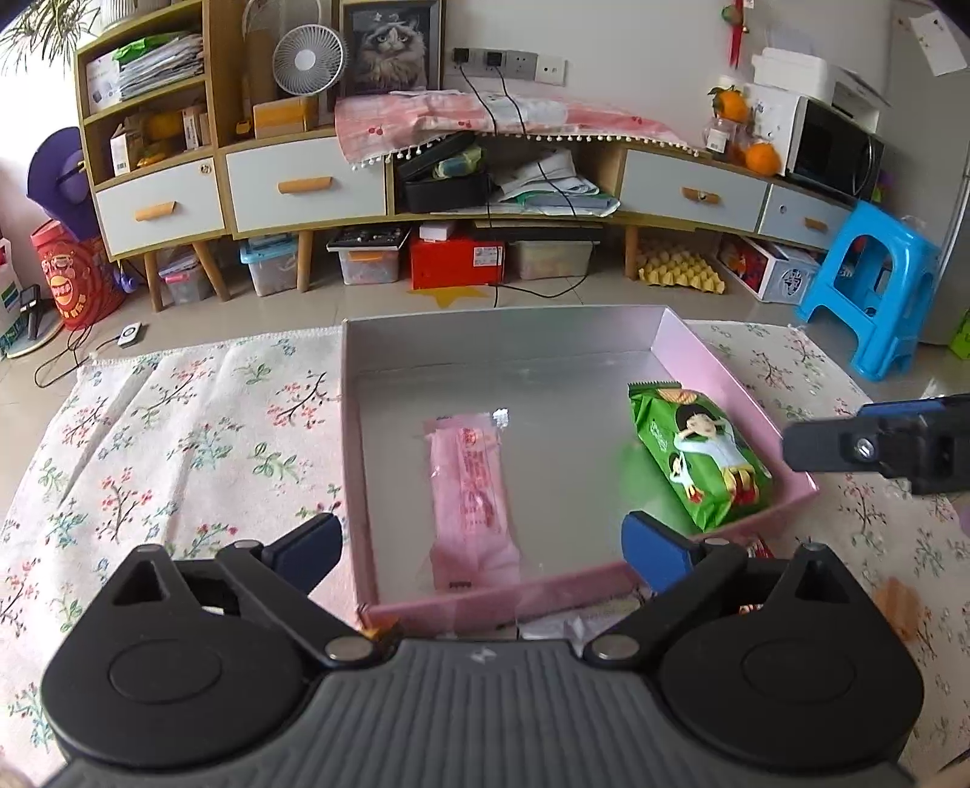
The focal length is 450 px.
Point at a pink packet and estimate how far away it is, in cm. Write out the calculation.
Location: (473, 551)
Edges: (433, 506), (505, 497)
Span in pixels = √((505 - 433)² + (506 - 497)²) = 73 px
Actual span ≈ 3.4 cm
Distance = focal length · actual span / span in pixels = 450 · 3.4 / 73 = 21.0 cm
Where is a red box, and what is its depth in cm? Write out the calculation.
Location: (456, 261)
Edges: (410, 261), (503, 261)
Span in pixels = 503 - 410 = 93 px
Actual span ≈ 22.5 cm
Distance = focal length · actual span / span in pixels = 450 · 22.5 / 93 = 108.9 cm
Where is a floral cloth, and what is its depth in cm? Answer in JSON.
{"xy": [375, 126], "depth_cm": 79.8}
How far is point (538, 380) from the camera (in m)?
0.33
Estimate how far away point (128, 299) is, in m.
1.02
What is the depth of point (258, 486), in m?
0.24
